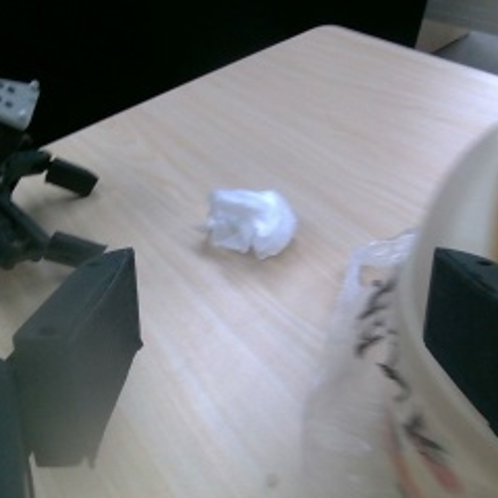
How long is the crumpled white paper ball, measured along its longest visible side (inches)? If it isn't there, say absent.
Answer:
2.4 inches
